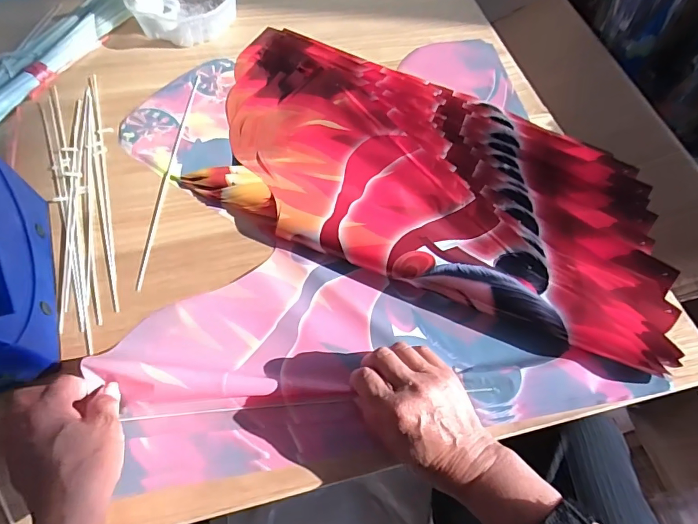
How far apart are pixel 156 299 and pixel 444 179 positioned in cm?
33.4

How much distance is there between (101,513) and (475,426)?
10.71 inches

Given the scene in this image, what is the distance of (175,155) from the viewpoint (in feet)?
1.72

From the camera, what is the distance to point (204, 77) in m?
0.59

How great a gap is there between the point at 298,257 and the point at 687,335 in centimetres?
41.2

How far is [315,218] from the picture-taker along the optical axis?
0.46m

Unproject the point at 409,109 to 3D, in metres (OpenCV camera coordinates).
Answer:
(0.078, -0.196, 0.555)

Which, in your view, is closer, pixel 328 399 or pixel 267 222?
pixel 328 399

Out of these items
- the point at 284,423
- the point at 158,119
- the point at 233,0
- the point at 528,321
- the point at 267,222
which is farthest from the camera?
the point at 233,0

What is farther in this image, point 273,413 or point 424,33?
point 424,33

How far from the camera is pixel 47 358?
0.37 metres

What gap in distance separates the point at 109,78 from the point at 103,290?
0.33 m

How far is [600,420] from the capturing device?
434 mm

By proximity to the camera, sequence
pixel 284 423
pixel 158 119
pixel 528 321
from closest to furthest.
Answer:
pixel 284 423 < pixel 528 321 < pixel 158 119

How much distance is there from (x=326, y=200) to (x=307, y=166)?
6.8 centimetres

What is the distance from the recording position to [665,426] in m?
0.56

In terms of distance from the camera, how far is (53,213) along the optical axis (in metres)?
0.47

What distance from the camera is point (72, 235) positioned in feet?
1.51

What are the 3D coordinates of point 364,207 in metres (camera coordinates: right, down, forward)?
(0.017, -0.060, 0.475)

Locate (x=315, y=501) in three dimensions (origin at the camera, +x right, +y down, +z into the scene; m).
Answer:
(-0.059, 0.430, 0.774)

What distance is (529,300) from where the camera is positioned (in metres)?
0.42

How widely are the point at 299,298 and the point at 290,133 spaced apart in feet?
0.75

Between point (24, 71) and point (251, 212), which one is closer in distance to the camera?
point (251, 212)
